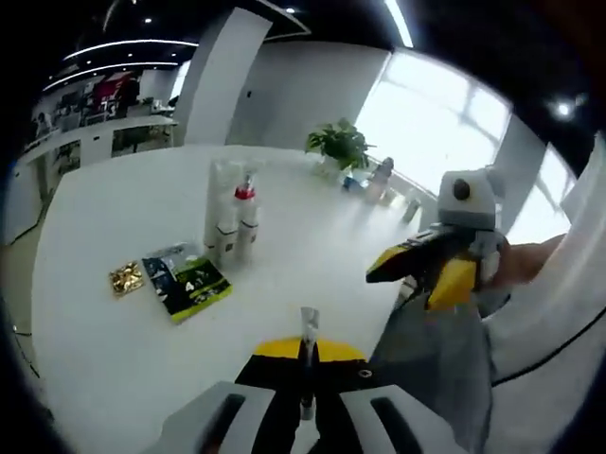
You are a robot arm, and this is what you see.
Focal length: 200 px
[request] Is the green-and-black sachet at [187, 283] less than 20 in away from where the picture was taken? Answer yes or no.
[reply] yes
[request] please estimate depth for the white bench at [312, 256]
(in inches) No need to be exact. Use a full sentence.
[reply] The camera is separated from the white bench at [312, 256] by 18 in.
[request] Please tell me the depth of the point at [175, 377] as seen from the camera. (in inches) No need to be exact. Use a full sentence.
[reply] The distance between the camera and the point at [175, 377] comes out to 6 in.
[request] What's the z-distance of the point at [195, 104] from the camera, in inches? No need to be exact. Use a full sentence.
[reply] The depth at the point at [195, 104] is 66 in.
[request] how far away is the point at [380, 275] from the camera in this shot
(in inches) No need to be exact. Use a full sentence.
[reply] By my estimate, the point at [380, 275] is 6 in from the camera.
